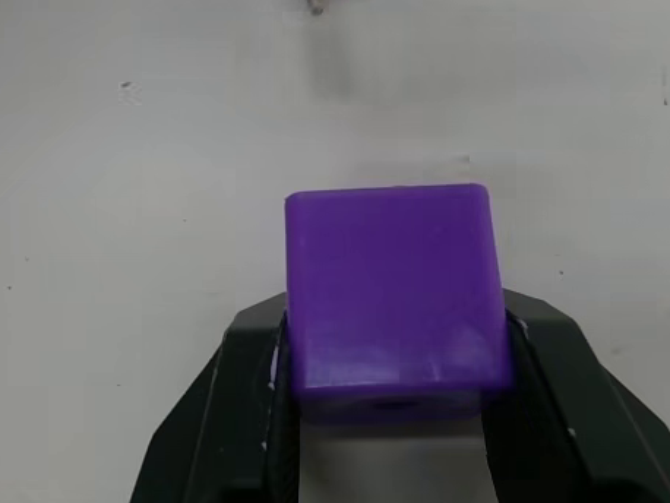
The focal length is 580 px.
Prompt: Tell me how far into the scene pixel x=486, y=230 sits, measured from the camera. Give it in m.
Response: I'd say 0.079 meters.

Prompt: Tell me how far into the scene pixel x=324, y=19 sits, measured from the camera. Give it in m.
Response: I'd say 0.129 meters.

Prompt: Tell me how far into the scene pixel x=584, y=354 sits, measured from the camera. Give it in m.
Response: I'd say 0.068 meters.

